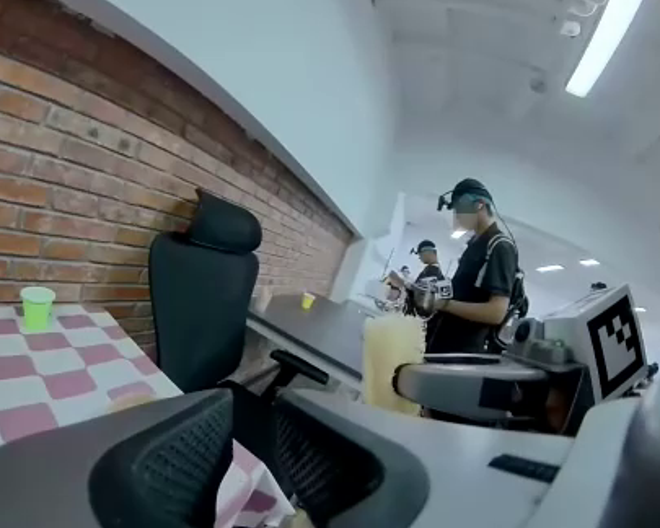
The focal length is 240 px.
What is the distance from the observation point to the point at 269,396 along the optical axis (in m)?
0.972

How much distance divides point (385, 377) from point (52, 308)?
722 millimetres

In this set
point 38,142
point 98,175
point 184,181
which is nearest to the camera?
point 38,142

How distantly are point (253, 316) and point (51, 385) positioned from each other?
85.7cm

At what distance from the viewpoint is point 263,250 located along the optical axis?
1.247 meters

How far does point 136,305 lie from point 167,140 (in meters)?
0.534

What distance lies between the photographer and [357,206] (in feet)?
6.987

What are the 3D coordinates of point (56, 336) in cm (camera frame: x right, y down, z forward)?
(-54.7, 15.3, 29.2)

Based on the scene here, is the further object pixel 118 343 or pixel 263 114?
pixel 263 114

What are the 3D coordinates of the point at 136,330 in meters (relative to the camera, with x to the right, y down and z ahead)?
(-0.634, 0.227, 0.637)

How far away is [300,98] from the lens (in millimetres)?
902

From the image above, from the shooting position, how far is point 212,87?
54.8cm

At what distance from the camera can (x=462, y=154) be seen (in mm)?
2753

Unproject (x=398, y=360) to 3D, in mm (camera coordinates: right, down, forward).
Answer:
(53, 71, 183)

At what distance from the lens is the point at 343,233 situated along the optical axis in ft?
8.283

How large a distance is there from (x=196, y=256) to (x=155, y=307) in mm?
206

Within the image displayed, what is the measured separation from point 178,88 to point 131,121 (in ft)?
0.612

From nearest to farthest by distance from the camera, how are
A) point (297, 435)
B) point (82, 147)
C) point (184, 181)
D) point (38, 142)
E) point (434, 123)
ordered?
point (297, 435) → point (38, 142) → point (82, 147) → point (184, 181) → point (434, 123)

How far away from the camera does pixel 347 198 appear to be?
1806mm

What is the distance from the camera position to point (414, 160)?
2.900 metres

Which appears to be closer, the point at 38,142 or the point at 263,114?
the point at 38,142

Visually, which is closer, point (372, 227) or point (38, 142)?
point (38, 142)

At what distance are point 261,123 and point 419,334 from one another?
811 millimetres
